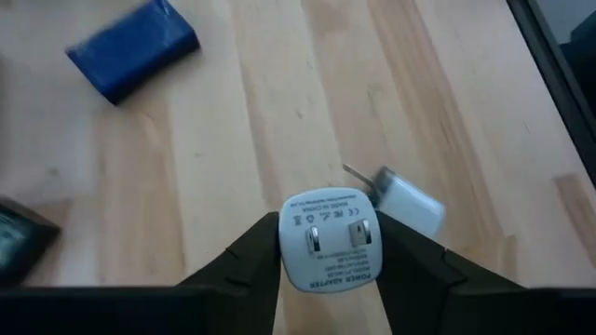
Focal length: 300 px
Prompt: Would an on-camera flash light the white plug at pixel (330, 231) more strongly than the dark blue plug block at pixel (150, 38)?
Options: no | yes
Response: yes

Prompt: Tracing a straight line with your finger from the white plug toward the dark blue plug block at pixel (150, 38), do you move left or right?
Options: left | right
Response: left

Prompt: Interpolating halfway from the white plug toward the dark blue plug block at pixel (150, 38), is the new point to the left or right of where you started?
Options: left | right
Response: left

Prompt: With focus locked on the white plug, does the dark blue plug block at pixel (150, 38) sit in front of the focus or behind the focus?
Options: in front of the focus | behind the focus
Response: behind the focus

